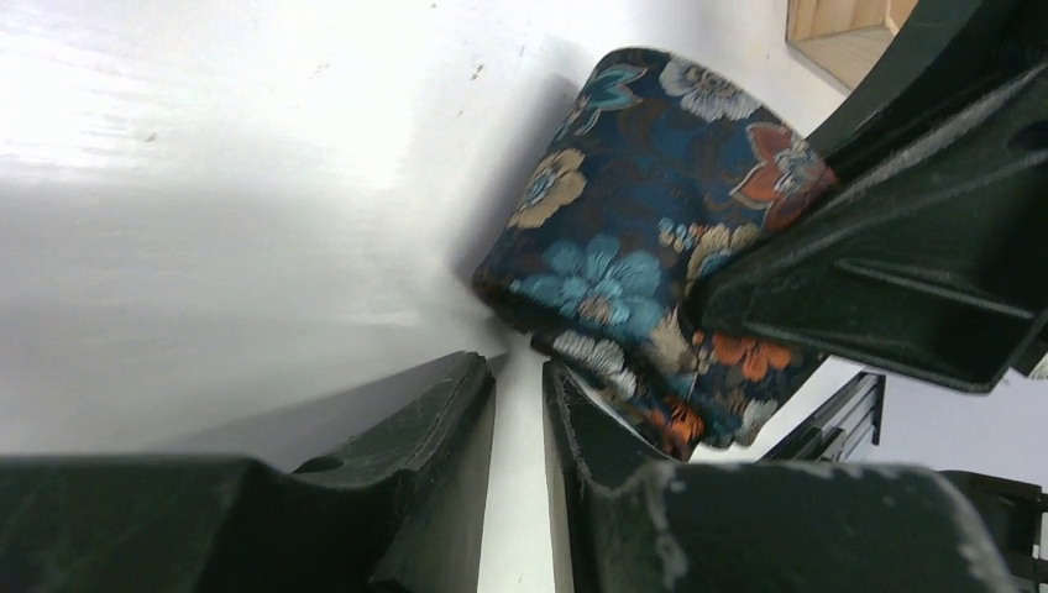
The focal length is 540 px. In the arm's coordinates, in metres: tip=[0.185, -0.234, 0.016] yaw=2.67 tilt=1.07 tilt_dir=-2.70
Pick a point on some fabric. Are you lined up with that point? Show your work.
Fabric: pixel (679, 173)
Spot straight below the gripper: (514, 362)
Offset right in the image ≈ 0.013 m
Offset up in the image ≈ 0.049 m
Image right, in the arm's axes = (cos(yaw), sin(yaw)) = (cos(2.67), sin(2.67)) = (-0.891, 0.454)
Image up, in the arm's axes = (-sin(yaw), cos(yaw)) = (-0.454, -0.891)
Move = offset right × image right + offset up × image up = 0.013 × (-0.891, 0.454) + 0.049 × (-0.454, -0.891) = (-0.034, -0.038) m
Target = tip + move = (0.185, -0.234) + (-0.034, -0.038) = (0.151, -0.272) m
Distance to move = √((-0.034)² + (-0.038)²) = 0.051 m
Lined up (within 0.02 m)? 0.051 ≥ 0.02, so no
